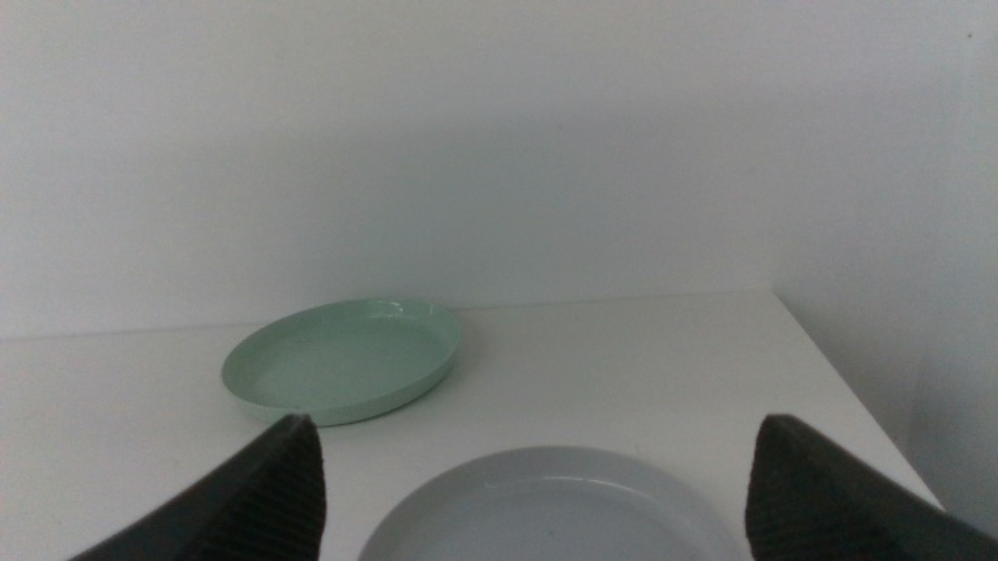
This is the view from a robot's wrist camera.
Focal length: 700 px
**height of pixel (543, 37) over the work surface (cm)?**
23.2 cm.

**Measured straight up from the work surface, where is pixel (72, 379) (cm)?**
0.0 cm.

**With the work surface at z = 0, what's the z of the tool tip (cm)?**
18.9 cm.

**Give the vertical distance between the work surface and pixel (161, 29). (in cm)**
26.0 cm.

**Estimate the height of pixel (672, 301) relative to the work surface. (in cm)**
0.0 cm.

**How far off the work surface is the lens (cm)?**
26.4 cm.

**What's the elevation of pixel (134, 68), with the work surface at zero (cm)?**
23.2 cm.

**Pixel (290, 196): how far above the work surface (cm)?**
11.6 cm.

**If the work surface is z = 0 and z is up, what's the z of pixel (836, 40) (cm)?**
21.1 cm.

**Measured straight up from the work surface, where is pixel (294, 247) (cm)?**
6.9 cm.

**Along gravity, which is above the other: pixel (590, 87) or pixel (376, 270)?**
Pixel (590, 87).

